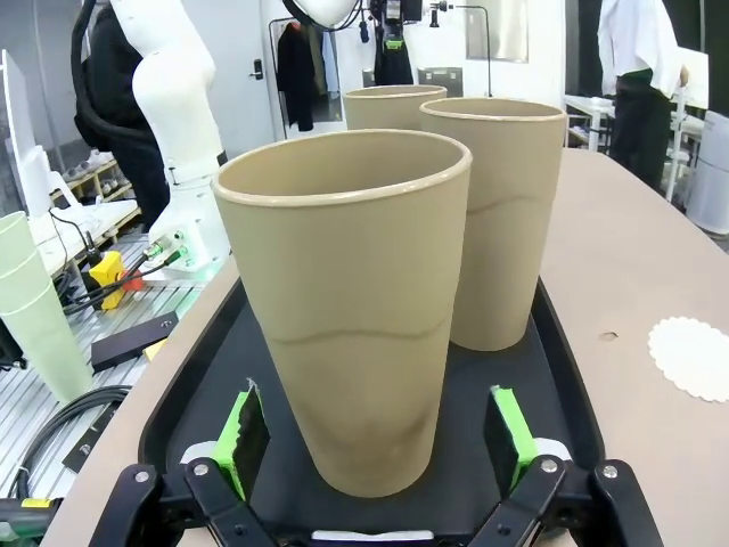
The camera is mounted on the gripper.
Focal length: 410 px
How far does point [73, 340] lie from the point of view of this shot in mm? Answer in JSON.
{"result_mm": 442}
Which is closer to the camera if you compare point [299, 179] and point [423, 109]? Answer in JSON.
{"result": "point [299, 179]"}
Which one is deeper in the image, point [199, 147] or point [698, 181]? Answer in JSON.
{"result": "point [698, 181]"}
